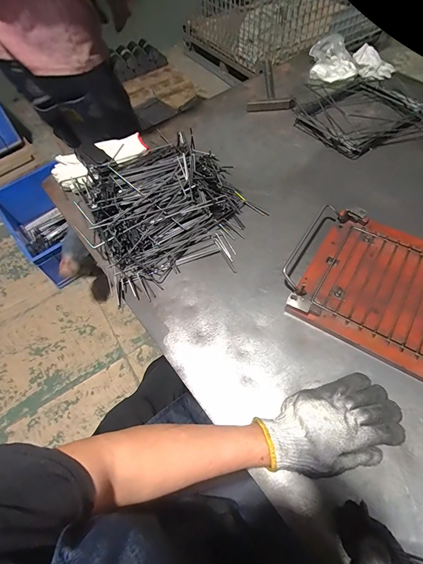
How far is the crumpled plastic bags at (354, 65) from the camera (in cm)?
84.8
